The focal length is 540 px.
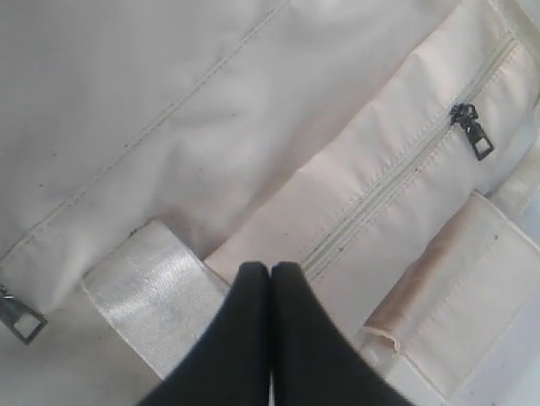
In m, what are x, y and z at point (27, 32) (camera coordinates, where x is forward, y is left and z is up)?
(0.220, 0.101, 0.070)

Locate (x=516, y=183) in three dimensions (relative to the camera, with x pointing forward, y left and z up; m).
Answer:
(0.339, -0.152, 0.012)

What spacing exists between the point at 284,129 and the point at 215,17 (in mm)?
64

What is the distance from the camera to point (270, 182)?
25.0 cm

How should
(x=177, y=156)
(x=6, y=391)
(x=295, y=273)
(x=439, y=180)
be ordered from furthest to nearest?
1. (x=439, y=180)
2. (x=177, y=156)
3. (x=6, y=391)
4. (x=295, y=273)

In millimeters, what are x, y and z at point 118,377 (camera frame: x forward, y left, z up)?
(217, 59, -67)

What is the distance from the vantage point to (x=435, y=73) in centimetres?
27.4

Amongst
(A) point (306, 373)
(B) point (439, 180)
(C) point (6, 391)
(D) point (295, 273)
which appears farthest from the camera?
(B) point (439, 180)

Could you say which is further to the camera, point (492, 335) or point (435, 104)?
point (492, 335)

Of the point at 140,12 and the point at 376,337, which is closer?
the point at 140,12

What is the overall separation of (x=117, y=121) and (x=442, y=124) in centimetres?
15.9

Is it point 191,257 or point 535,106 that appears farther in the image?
point 535,106

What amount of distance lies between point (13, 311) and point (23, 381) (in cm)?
2.6

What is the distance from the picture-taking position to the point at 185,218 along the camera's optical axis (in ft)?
0.779

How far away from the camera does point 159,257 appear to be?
212 millimetres

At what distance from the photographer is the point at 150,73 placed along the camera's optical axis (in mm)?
248

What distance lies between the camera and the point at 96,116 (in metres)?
0.231

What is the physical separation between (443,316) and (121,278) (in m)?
0.182

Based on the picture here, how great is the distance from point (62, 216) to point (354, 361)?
6.60 inches

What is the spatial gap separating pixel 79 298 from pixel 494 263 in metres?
0.229

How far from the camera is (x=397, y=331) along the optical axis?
11.44 inches

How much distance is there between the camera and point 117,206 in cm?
22.8

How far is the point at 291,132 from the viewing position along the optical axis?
253mm
